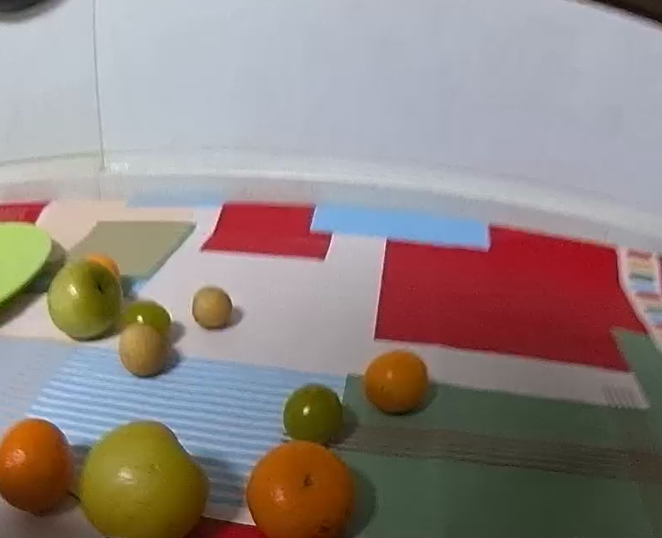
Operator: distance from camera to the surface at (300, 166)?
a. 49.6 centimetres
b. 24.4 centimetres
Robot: a
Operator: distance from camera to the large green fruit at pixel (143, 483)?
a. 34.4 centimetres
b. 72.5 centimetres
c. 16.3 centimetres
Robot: c
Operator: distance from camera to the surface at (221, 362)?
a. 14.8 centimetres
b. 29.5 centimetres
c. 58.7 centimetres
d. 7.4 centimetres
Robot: b
